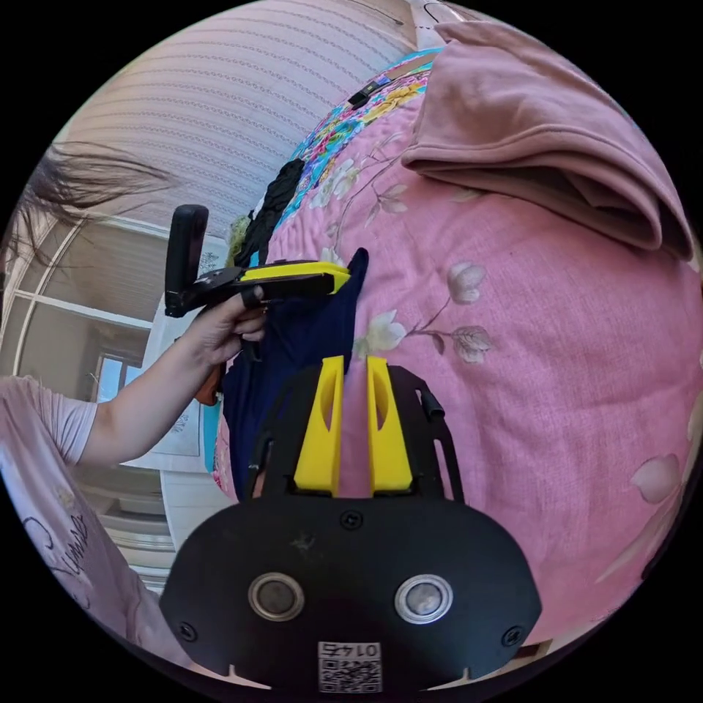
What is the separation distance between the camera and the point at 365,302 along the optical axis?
0.178 m

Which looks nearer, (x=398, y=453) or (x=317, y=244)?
(x=398, y=453)

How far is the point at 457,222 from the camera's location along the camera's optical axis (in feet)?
0.400

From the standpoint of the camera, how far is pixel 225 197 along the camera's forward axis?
105.4 cm

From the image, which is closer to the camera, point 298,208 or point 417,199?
point 417,199

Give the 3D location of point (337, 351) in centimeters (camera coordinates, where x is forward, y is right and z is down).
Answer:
(18.7, -1.5, -0.8)

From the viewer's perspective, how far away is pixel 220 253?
1.309 meters

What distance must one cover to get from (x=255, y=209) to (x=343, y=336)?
114.9cm

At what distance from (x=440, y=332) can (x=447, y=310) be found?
0.015m

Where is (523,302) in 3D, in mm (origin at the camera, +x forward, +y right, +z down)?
(83, 89, -30)

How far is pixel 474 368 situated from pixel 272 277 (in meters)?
0.179

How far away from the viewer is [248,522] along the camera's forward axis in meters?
0.041

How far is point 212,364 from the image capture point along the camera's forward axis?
0.202 metres

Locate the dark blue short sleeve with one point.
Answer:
[293,359]

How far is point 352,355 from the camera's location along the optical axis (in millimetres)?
174

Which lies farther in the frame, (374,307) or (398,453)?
(374,307)

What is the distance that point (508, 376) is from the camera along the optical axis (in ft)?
0.280

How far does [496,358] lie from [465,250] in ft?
0.250
